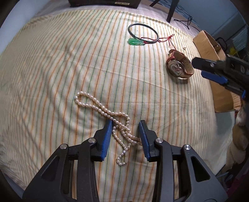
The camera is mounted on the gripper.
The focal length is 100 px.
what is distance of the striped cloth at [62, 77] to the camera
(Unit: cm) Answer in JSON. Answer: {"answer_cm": 11.4}
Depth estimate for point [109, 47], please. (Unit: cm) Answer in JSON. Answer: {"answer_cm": 14.3}
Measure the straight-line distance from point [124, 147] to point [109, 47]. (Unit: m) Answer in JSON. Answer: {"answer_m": 0.153}
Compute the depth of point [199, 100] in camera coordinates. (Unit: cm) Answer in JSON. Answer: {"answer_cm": 15.8}
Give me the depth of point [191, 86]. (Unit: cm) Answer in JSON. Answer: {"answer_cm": 16.1}
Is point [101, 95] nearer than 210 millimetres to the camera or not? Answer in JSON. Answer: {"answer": true}
